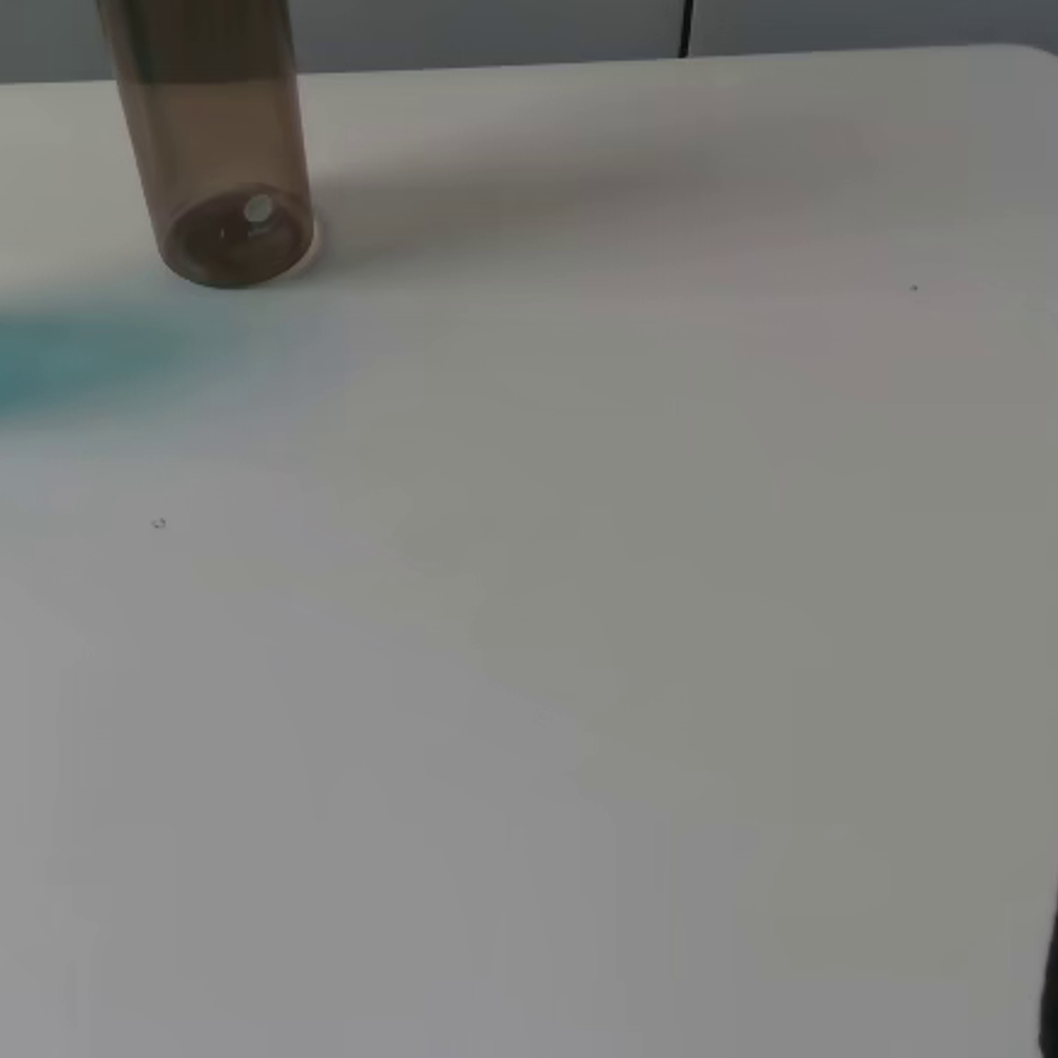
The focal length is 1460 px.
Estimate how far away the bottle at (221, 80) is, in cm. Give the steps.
Real size ≈ 6.0 cm
Edges: (120, 93), (291, 72)
Size in pixels = sqrt((291 - 120)^2 + (93 - 72)^2) = 172 px
Depth = focal length * real size / size in pixels = 1460 * 6.0 / 172 = 50.9 cm
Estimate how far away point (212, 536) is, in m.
0.489
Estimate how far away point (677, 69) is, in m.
0.666
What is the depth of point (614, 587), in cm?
46.8
